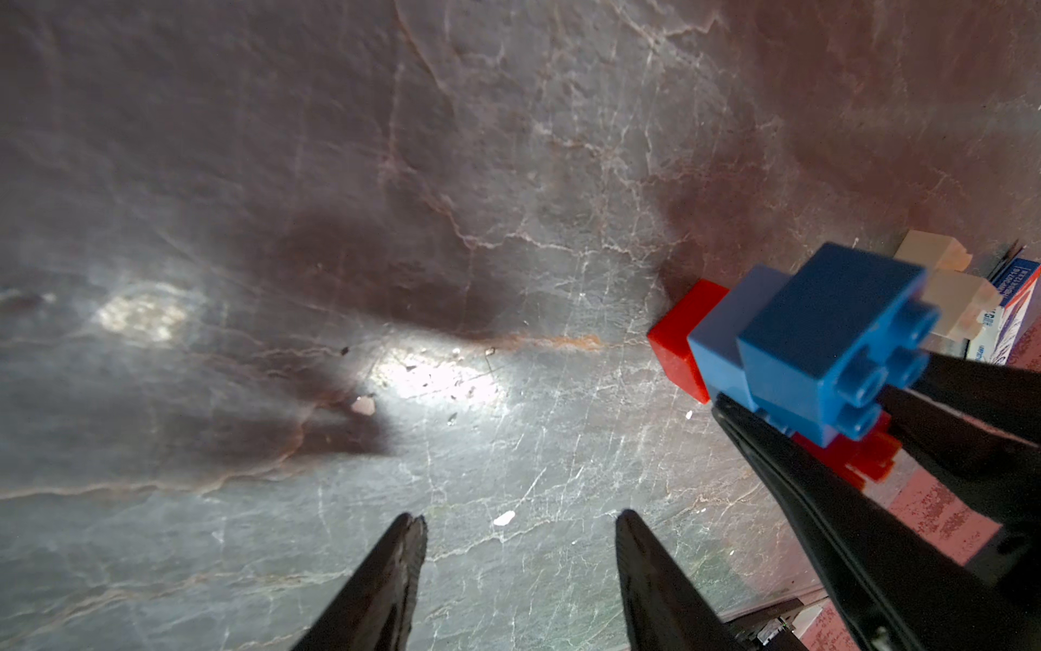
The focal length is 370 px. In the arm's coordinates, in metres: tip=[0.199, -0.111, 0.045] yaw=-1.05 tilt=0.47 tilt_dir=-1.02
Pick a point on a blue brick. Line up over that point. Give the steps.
Blue brick: at (829, 344)
Spot straight below the gripper: (470, 441)
Gap right in the picture ≈ 0.061 m
Gap up in the picture ≈ 0.049 m
Picture right, in the arm's axes = (cos(yaw), sin(yaw)) = (cos(-1.05), sin(-1.05)) = (0.498, -0.867)
Picture up, in the arm's axes = (-sin(yaw), cos(yaw)) = (0.867, 0.498)
Move = gap right * picture right + gap up * picture up = 0.061 * (0.498, -0.867) + 0.049 * (0.867, 0.498) = (0.073, -0.028) m
New position = tip + move = (0.199, -0.111) + (0.073, -0.028) = (0.272, -0.139) m
Distance to move = sqrt(0.073^2 + (-0.028)^2) = 0.078 m
Lined up to begin with (within 0.02 m)? 0.078 >= 0.02, so no
